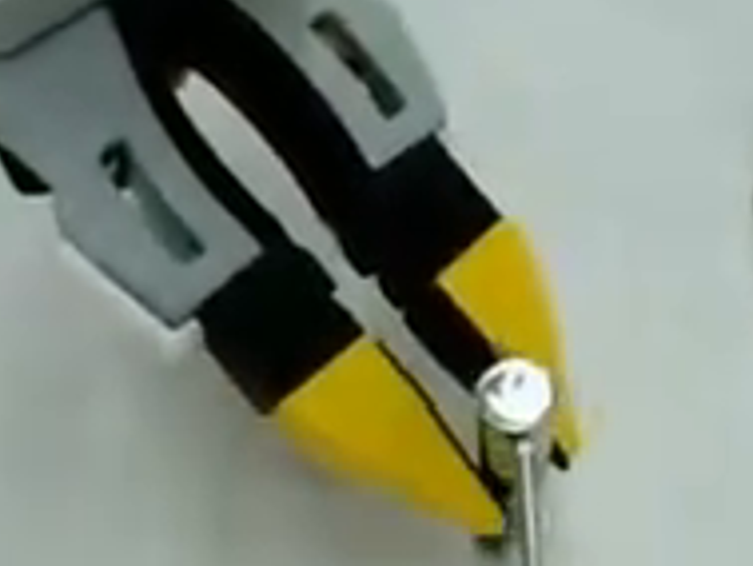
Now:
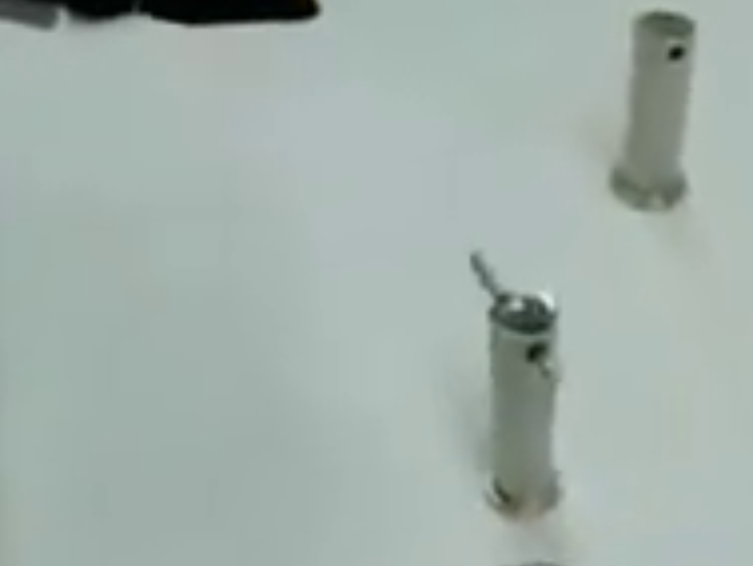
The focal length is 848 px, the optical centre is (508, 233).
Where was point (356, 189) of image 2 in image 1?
[476, 126]
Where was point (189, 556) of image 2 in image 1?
[170, 503]
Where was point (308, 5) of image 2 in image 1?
moved
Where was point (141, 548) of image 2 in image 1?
[129, 479]
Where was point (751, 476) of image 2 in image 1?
out of view
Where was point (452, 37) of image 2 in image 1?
out of view
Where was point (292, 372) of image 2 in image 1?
hidden
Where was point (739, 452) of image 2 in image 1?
out of view
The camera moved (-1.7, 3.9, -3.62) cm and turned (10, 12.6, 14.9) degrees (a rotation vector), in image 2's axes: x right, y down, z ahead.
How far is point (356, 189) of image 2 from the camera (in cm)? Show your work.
In image 1: (476, 126)
Lens distortion: small
Corrected for the turn = (476, 126) rotated by (-10, -12.6, -14.9) degrees = (279, 309)
Parallax in y = 309 - 189 = 120 px
Pixels from centre = 309 - 233 = 76 px
Depth = (focal length * move down - pixels from centre * move ahead) / parallax = (848 * 3.9 - 76 * (-3.62)) / 120 = (3307.2 - (-275.12)) / 120 = 3582.32 / 120 = 29.9 cm
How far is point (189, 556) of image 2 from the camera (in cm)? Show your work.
In image 1: (170, 503)
Lens distortion: too large to triangulate
Depth ≈ 18.6 cm
